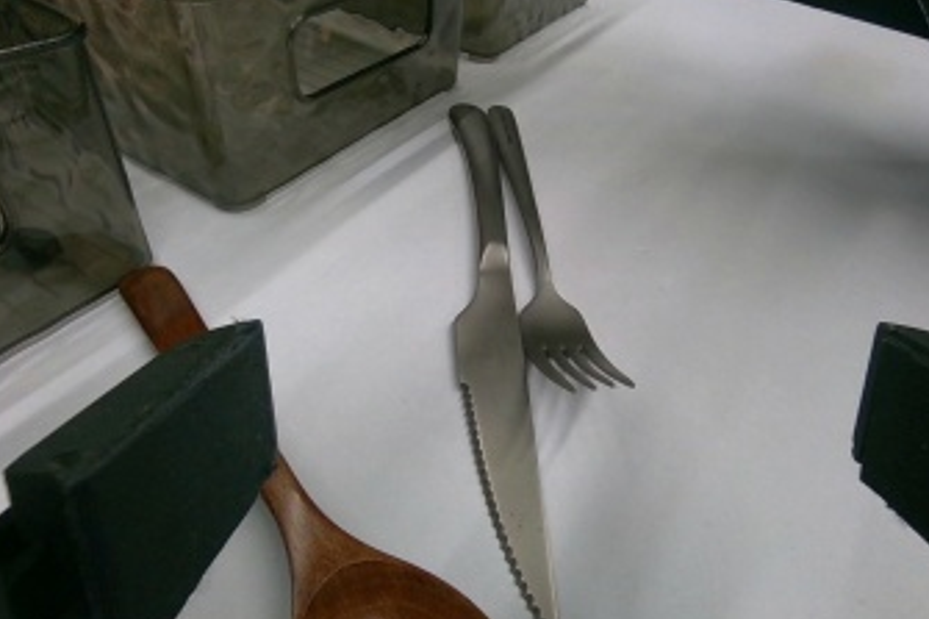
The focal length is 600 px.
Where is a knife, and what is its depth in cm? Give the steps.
Pixel: (492, 362)
Endpoints: (458, 375), (524, 367)
Apparent size = sqrt((524 - 458)^2 + (375 - 367)^2) = 66 px
Actual size ≈ 2.0 cm
Depth = focal length * actual size / apparent size = 600 * 2.0 / 66 = 18.2 cm
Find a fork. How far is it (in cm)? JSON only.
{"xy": [564, 353], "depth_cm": 19.1}
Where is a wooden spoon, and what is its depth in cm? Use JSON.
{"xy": [364, 595], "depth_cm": 12.4}
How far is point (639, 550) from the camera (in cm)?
15.3
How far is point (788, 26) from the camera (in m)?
0.45
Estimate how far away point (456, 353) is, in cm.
18.7
